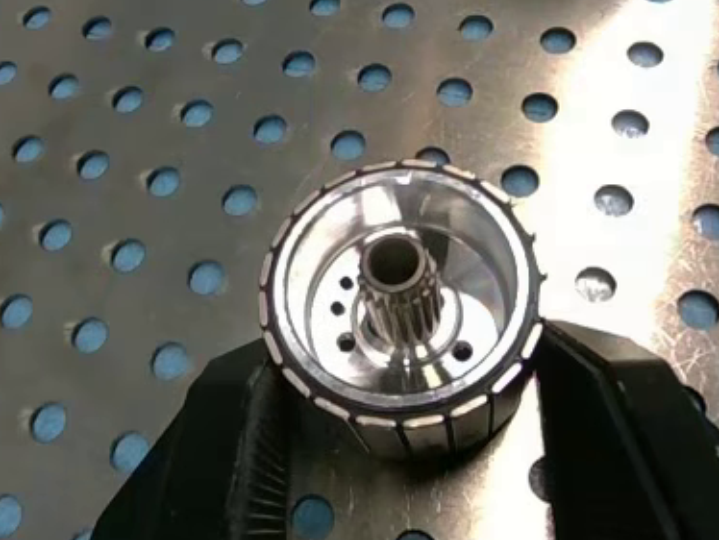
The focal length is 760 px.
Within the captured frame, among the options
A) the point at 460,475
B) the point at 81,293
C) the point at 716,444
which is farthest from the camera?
the point at 81,293

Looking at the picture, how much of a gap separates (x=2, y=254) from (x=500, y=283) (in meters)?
0.094

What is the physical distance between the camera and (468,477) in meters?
0.107

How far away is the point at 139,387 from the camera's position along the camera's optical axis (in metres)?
0.125

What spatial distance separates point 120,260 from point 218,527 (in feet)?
0.256

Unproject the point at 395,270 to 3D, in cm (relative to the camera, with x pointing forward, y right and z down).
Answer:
(10.6, 0.5, 0.0)

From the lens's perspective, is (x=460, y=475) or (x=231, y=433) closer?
(x=231, y=433)

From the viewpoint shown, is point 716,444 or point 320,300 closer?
point 716,444

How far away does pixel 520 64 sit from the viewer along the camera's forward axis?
0.464ft

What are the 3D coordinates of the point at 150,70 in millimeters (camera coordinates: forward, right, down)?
(156, -44, -42)

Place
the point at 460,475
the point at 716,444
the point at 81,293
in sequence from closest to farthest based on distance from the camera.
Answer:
the point at 716,444 < the point at 460,475 < the point at 81,293

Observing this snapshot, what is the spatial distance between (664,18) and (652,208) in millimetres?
41

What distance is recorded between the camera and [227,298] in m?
0.129

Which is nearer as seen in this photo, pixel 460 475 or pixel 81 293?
pixel 460 475

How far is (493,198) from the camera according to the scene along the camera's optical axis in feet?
0.368

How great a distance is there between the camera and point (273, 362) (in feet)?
0.370

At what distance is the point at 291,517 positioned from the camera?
0.108 metres

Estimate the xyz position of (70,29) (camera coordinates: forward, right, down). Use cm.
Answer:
(16.5, -6.5, -5.4)

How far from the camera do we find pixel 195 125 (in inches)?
5.86

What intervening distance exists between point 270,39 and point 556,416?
0.311 feet

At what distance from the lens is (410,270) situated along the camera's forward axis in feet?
0.346

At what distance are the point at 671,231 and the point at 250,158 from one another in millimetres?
75

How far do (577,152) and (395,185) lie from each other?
0.037 m
